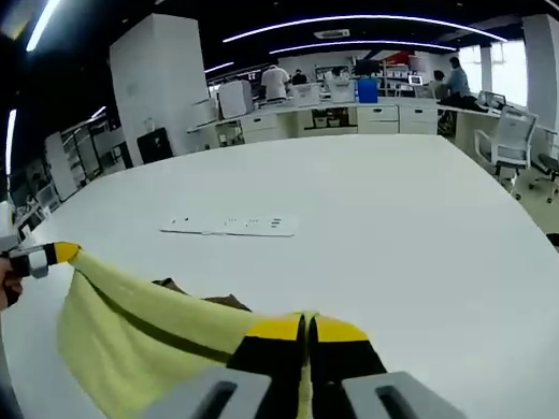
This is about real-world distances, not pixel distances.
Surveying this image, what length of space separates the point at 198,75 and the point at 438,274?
12.101 feet

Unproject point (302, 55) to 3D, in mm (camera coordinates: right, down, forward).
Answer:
(505, -4017, 4893)

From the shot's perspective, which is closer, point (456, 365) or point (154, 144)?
point (456, 365)

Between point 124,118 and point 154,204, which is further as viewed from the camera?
point 124,118

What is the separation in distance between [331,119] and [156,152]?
340.7 centimetres

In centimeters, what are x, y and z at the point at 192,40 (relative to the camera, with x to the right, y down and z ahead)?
(-143.0, -261.9, 262.6)

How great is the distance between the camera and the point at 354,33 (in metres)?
4.189

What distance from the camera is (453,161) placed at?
18.12 inches

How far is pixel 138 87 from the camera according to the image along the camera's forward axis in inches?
91.63

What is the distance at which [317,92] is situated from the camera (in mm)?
1966

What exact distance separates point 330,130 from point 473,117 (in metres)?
2.667

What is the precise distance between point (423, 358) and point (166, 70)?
10.976 feet

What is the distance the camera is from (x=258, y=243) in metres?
0.338

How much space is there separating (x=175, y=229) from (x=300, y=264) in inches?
10.75

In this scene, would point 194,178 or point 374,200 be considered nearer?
point 374,200

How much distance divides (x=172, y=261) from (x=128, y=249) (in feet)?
0.490

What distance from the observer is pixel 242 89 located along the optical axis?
2.130 m

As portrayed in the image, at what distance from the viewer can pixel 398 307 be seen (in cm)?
19.2

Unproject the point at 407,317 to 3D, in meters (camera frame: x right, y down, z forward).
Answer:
(0.123, 0.107, 0.178)

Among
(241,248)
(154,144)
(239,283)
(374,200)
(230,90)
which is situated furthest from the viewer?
(154,144)

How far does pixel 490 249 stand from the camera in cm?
20.3

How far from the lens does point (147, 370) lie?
0.503 ft

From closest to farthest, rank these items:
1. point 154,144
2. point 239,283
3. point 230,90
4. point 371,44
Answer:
1. point 239,283
2. point 230,90
3. point 154,144
4. point 371,44
